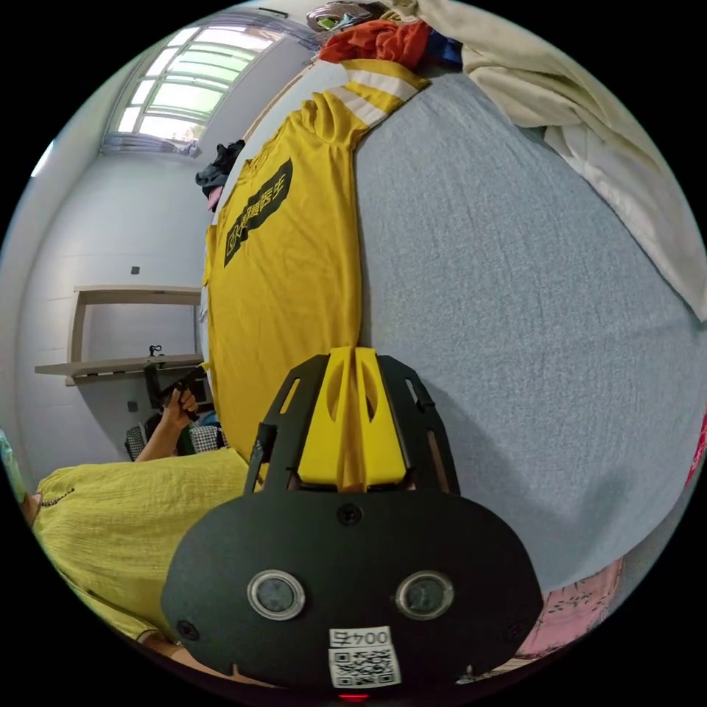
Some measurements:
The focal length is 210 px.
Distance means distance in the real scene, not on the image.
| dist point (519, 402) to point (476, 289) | 3 inches |
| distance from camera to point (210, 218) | 81 inches |
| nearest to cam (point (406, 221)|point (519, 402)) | point (519, 402) |
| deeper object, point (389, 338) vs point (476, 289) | point (389, 338) |
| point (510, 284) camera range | 4 inches |
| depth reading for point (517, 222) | 4 inches |
